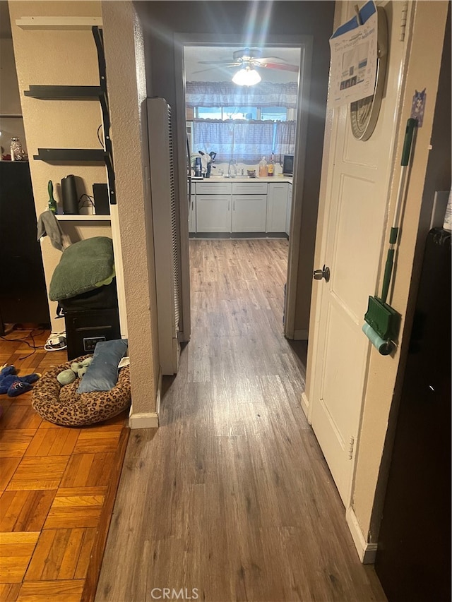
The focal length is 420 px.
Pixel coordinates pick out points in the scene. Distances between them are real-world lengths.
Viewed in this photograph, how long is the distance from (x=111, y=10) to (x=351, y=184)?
3.82ft

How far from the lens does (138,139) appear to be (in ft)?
6.01

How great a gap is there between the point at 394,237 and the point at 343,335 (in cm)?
60

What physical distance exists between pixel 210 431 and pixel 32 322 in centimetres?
186

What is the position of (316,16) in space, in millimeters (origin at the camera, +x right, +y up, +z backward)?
(565, 1771, -2635)

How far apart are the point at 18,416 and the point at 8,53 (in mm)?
2879

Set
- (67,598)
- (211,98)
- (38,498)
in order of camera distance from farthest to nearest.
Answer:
(211,98) → (38,498) → (67,598)

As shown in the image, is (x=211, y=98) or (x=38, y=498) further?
(x=211, y=98)

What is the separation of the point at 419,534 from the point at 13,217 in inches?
119

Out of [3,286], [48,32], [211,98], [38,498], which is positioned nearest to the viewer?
[38,498]

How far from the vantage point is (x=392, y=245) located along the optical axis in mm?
1285

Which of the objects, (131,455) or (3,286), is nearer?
(131,455)

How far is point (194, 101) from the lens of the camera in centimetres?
652

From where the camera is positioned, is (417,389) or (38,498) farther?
(38,498)

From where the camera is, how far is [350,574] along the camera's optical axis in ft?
4.93

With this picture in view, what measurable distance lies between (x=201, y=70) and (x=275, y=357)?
14.6ft

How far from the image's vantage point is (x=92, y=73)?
2.72 metres

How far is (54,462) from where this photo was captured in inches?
79.4

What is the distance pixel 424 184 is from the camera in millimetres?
1118

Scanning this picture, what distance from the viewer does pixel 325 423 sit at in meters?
2.01

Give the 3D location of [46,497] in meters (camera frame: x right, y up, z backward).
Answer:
(-0.77, -0.85, -1.82)

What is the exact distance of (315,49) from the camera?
2.70m

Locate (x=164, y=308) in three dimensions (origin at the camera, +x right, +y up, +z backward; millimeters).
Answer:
(-374, -43, -2564)
